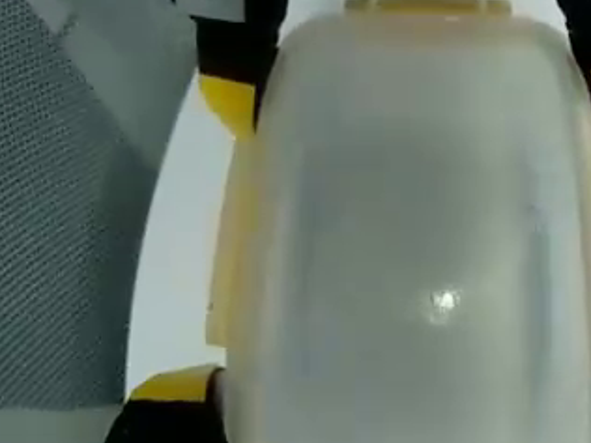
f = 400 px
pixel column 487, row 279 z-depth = 10.1 centimetres
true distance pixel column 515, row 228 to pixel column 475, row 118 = 3.8 centimetres
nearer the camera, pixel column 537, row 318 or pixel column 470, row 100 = pixel column 537, row 318
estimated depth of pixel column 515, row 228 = 10.1 centimetres
